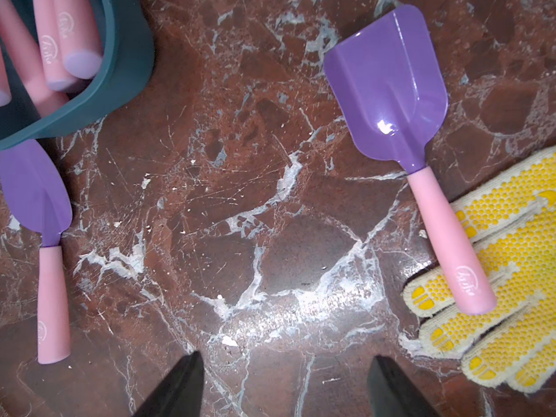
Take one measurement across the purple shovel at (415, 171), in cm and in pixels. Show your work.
Physical size ~ 19.6 cm
Endpoints: (368, 25), (459, 309)
Size in the image = sqrt((459 - 368)**2 + (309 - 25)**2) = 298 px
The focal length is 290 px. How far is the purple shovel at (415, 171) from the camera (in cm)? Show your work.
Distance = focal length * physical size / size in the image = 290 * 19.6 / 298 = 19.1 cm
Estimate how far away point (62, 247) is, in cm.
29.8
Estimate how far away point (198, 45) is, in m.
0.239
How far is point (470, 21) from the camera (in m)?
0.203
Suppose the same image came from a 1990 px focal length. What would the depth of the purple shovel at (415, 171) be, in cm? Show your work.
Distance = focal length * physical size / size in the image = 1990 * 19.6 / 298 = 130.9 cm
